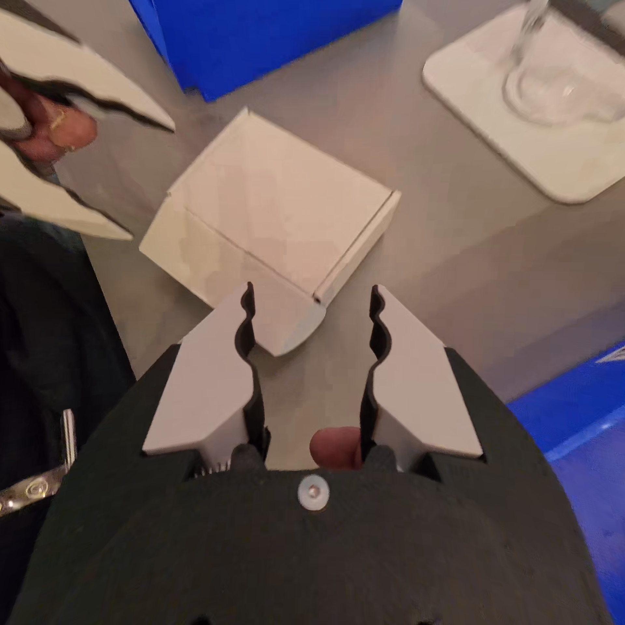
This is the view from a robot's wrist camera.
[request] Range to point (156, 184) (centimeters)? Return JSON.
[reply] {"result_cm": 28.4}
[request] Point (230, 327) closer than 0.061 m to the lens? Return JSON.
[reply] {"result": false}
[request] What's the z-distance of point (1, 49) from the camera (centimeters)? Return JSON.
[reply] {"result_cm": 14.2}
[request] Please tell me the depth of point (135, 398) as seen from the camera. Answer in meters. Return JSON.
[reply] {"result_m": 0.072}
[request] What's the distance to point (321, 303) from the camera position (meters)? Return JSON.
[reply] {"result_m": 0.197}
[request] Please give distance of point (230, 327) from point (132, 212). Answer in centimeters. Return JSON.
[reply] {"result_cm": 26.4}
